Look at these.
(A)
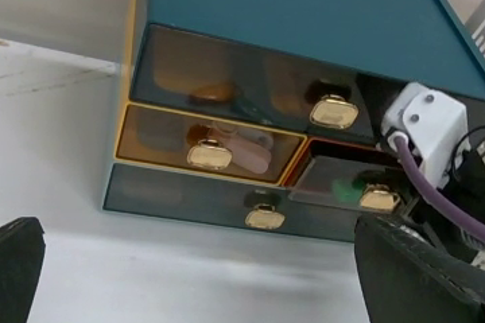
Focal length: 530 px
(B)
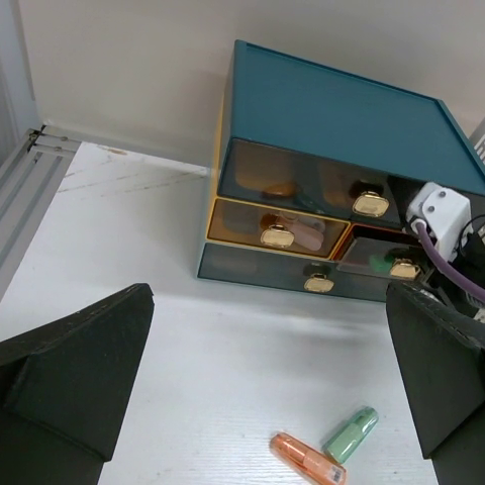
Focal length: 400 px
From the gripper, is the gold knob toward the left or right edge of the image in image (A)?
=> Right.
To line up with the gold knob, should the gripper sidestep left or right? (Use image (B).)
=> Right.
